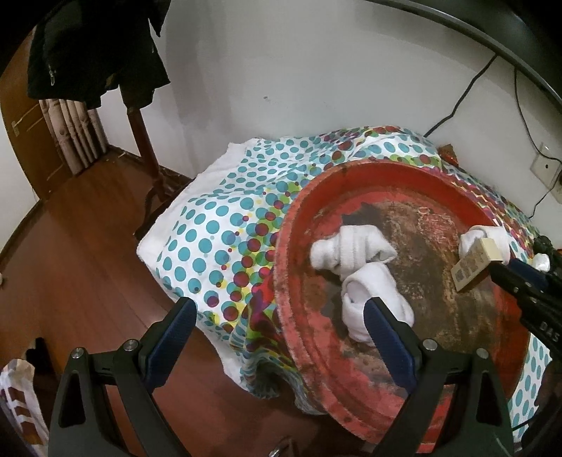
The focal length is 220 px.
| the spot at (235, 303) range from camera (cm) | 32.2 |
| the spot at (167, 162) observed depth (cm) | 111.2 |
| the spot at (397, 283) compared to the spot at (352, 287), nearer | spot at (352, 287) |
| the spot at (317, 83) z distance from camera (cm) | 43.6 |
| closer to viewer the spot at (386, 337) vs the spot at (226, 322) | spot at (386, 337) |
